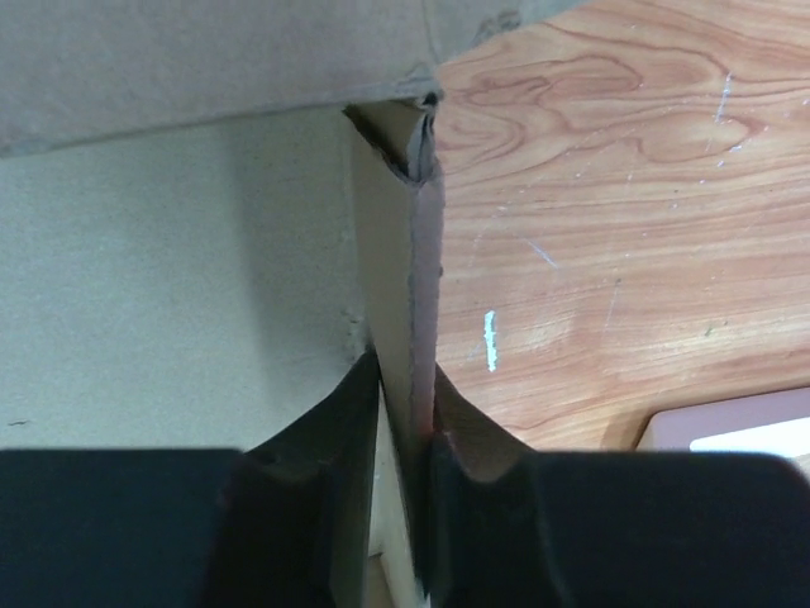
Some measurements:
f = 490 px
1. Ignoring left-right and up-down, how far ahead of the fingers along the gripper's axis is the white strip at <786, 440>, in inches?
0.9in
2. do i go right to grab the white strip at <786, 440>? (Y/N)
Y
